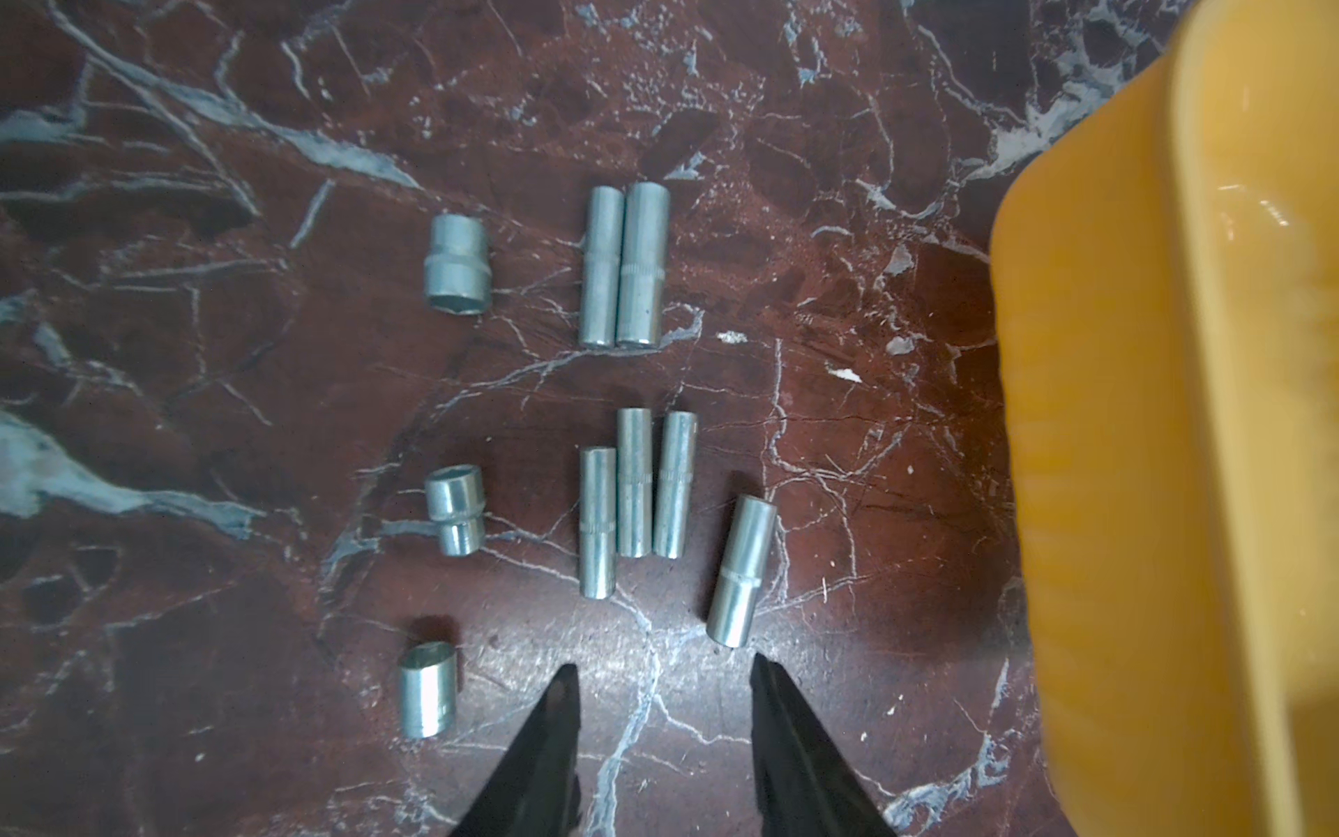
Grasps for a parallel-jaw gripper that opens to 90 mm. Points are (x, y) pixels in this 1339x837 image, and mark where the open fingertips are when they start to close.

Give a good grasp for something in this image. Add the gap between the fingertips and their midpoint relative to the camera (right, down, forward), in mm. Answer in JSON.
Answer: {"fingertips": [[365, 688], [497, 670]], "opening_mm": 37, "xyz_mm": [-72, 76, 145]}

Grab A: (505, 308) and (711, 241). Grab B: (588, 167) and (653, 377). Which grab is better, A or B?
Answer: B

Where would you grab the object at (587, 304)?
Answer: [[548, 264], [689, 281]]

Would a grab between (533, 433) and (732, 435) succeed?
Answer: Yes

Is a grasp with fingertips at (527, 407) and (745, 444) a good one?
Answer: Yes

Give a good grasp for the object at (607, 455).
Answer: [[547, 505], [716, 499]]

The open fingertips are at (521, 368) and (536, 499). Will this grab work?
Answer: No

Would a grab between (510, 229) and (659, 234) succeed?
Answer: No

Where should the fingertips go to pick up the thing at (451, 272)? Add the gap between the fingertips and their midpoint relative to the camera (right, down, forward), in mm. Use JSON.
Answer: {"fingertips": [[392, 266], [532, 277]], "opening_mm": 40, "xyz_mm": [-62, -41, 143]}

